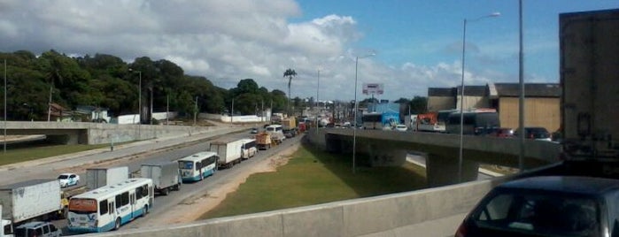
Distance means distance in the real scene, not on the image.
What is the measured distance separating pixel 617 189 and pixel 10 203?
100ft

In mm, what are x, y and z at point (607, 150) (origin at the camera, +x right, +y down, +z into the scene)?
(8059, 875, 17938)

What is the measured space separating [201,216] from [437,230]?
24.9 meters

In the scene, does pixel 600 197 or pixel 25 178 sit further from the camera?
pixel 25 178

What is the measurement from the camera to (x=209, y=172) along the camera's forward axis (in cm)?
5956

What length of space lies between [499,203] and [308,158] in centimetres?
7112

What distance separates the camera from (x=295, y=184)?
171ft

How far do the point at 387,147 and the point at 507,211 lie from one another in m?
60.9

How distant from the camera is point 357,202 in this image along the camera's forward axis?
10031mm

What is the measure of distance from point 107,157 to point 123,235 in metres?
70.7

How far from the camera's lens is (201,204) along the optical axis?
132 feet

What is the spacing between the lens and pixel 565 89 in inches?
723

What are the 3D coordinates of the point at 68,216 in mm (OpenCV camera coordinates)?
(-11445, 4650, 31469)

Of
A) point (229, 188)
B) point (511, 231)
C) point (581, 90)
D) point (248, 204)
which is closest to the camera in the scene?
point (511, 231)

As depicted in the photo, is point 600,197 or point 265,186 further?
point 265,186

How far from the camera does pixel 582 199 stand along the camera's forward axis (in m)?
6.33

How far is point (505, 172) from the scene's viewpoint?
69.9 metres

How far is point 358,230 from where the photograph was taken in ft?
32.8

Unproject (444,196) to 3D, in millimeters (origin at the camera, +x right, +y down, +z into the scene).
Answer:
(2497, 1444, 12203)

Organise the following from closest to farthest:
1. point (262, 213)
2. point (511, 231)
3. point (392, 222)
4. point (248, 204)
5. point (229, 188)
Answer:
1. point (511, 231)
2. point (262, 213)
3. point (392, 222)
4. point (248, 204)
5. point (229, 188)

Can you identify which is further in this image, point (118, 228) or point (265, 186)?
point (265, 186)

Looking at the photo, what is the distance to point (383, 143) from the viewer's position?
213 feet

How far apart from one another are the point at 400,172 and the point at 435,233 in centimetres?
5808
